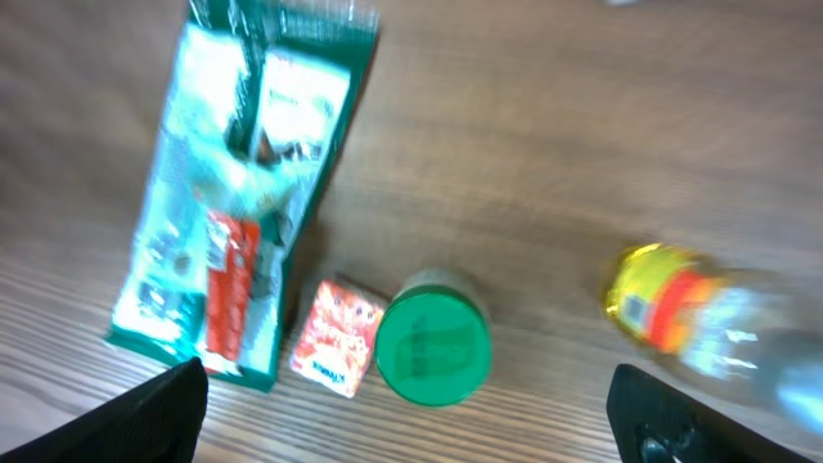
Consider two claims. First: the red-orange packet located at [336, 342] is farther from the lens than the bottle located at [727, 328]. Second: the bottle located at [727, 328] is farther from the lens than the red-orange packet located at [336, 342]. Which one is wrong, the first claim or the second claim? the second claim
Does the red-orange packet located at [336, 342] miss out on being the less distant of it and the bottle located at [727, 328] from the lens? yes
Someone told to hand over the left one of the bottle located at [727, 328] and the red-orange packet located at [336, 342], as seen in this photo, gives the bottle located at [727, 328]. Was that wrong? yes
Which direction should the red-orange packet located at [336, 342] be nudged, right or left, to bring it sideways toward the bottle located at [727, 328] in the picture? right
